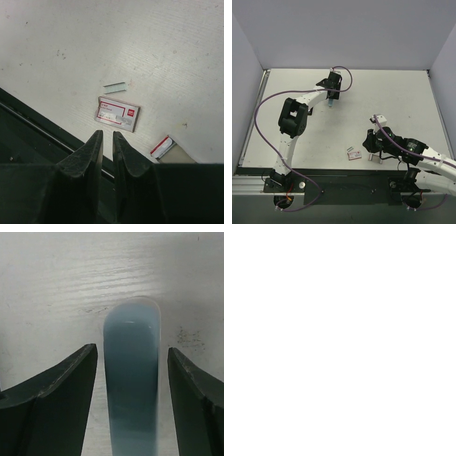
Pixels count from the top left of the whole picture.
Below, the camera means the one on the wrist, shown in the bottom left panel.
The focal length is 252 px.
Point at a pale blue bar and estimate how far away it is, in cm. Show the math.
Position in the image: (131, 416)
Edge pixels: (106, 387), (157, 387)
Apparent size = 157 - 106 = 51 px
Physical size ≈ 2.7 cm
Distance from the camera = focal length · physical size / apparent size = 252 · 2.7 / 51 = 13.3 cm
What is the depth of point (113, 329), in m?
0.122
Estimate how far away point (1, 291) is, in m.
0.176
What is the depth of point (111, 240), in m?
0.162
